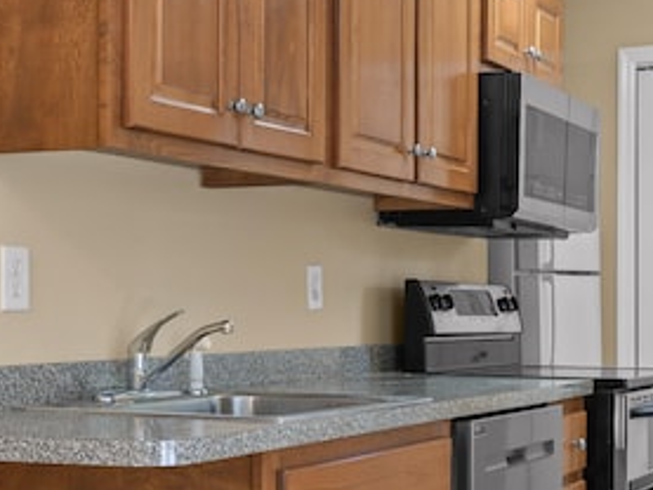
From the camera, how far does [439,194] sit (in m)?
3.52

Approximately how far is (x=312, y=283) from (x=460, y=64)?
0.71 m

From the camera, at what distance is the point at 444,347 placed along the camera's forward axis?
12.9 feet

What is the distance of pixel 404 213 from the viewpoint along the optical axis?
3.88 meters

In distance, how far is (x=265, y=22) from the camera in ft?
8.78

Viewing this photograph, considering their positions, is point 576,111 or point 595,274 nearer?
point 576,111

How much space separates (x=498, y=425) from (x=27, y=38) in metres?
1.28

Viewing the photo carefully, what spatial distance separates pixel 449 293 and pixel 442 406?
1.42m

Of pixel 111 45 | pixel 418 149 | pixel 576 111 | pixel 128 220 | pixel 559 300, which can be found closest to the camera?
pixel 111 45

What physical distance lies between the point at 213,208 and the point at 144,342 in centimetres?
45

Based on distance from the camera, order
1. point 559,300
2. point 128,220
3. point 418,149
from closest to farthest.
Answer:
point 128,220, point 418,149, point 559,300

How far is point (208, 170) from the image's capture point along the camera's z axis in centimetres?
299

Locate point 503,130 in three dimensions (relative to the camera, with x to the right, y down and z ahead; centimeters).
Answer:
(49, -32, 369)

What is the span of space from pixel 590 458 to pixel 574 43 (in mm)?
2360

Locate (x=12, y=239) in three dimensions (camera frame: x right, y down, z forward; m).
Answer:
(-0.56, -0.01, 2.44)

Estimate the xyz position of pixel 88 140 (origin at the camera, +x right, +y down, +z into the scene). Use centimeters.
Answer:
(-40, -17, 225)

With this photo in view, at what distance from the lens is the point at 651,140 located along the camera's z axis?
5235mm

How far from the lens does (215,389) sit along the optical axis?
3010mm

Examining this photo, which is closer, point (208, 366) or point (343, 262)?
point (208, 366)

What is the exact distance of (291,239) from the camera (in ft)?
11.2

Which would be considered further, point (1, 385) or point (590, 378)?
point (590, 378)

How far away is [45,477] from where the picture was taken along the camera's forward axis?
2229 millimetres

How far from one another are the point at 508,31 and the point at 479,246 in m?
0.94
